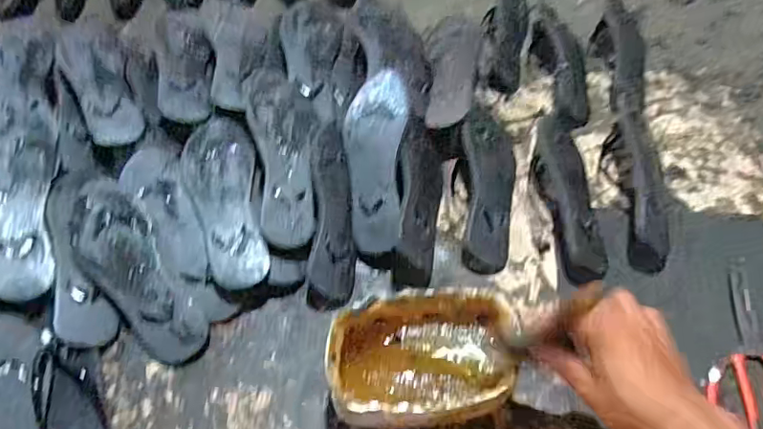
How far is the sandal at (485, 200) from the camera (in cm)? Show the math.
Edges: (488, 107), (490, 274)
True size ≈ 22.2 cm
Size in pixels = √((490 - 488)² + (274 - 107)²) = 167 px
Focal length ≈ 540 px
Distance from the camera = focal length × true size / size in pixels = 540 × 22.2 / 167 = 71.8 cm
